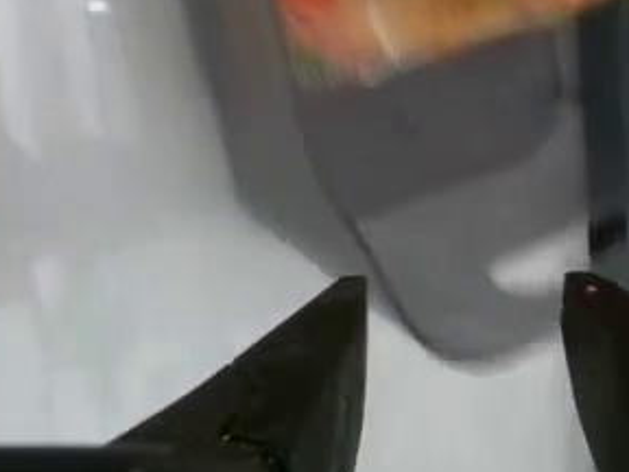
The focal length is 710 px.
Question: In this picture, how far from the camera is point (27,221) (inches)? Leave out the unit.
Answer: 6.6

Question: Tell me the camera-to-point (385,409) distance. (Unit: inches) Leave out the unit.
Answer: 9.0

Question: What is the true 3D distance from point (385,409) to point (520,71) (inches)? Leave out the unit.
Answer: 4.7

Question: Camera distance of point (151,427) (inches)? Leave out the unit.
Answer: 2.6

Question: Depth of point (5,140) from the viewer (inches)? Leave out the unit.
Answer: 6.4

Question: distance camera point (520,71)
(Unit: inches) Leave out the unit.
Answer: 9.0

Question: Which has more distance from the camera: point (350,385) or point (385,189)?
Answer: point (385,189)

